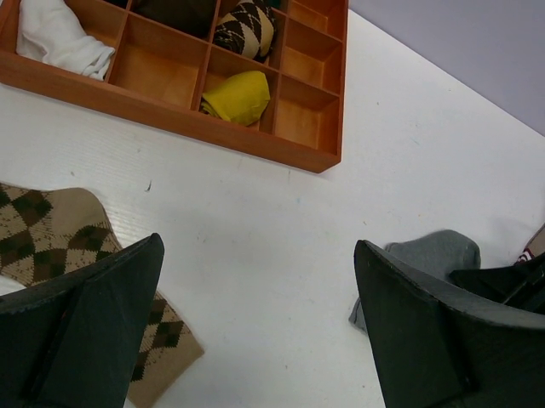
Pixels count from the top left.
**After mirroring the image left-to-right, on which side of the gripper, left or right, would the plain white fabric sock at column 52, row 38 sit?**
right

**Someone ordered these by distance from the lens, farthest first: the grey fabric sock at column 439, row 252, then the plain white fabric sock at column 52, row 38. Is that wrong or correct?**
correct

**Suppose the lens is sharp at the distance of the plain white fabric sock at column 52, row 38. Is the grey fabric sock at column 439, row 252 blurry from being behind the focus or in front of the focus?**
behind the focus

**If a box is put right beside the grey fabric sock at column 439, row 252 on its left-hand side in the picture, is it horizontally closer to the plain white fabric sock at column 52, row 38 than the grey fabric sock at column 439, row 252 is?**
yes

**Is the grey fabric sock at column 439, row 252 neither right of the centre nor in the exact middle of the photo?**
no

